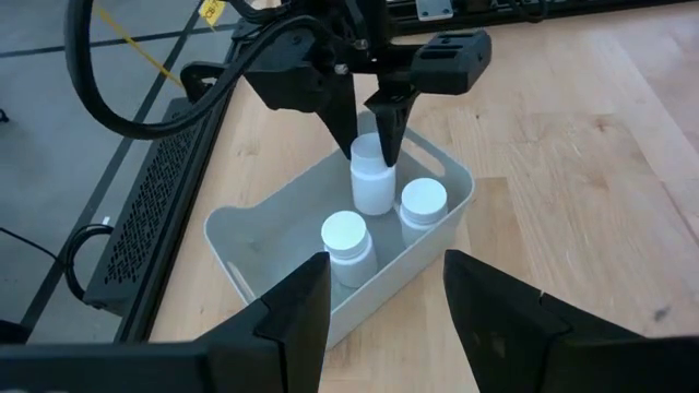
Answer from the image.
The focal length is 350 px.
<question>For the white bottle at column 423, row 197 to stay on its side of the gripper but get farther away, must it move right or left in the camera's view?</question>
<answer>right</answer>
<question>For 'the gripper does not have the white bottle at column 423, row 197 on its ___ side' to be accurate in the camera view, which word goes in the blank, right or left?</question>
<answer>left</answer>
